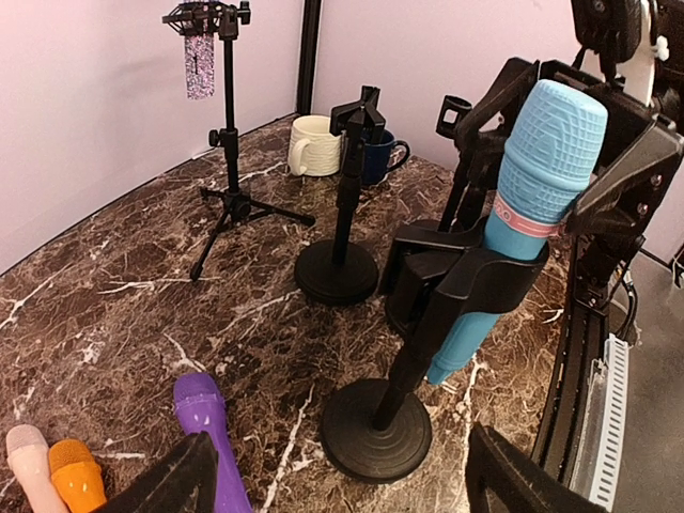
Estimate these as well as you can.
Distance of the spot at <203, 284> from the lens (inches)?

17.4 in.

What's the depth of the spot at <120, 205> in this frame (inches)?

21.4 in.

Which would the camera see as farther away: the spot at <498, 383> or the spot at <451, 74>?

The spot at <451, 74>.

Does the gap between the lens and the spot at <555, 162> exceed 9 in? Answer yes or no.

No.

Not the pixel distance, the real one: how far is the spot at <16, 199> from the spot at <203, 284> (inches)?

13.3 in.

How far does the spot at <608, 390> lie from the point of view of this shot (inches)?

14.4 in.

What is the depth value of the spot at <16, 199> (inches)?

15.9 in.

